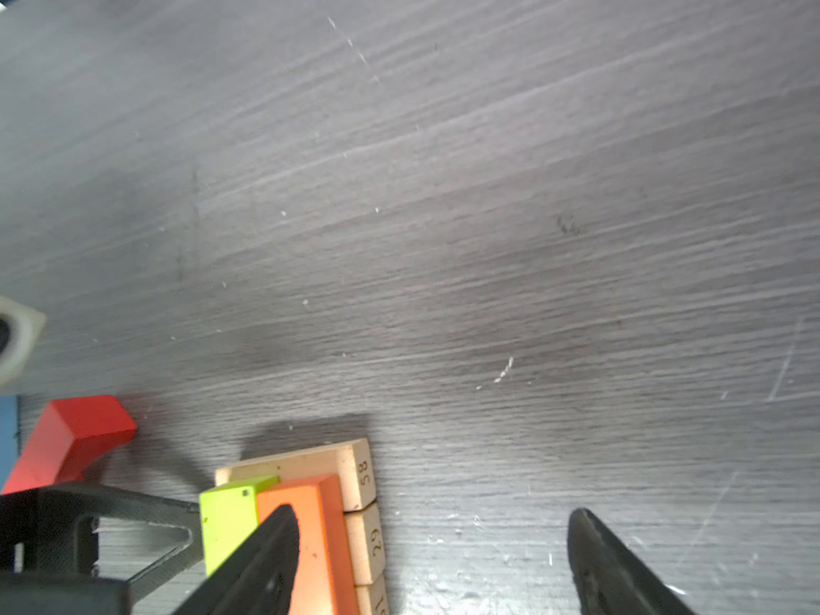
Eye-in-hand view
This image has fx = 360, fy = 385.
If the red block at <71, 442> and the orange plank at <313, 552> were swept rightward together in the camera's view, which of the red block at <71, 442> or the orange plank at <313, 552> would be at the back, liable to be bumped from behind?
The red block
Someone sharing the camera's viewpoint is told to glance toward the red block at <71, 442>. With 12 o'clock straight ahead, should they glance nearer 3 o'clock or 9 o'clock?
9 o'clock
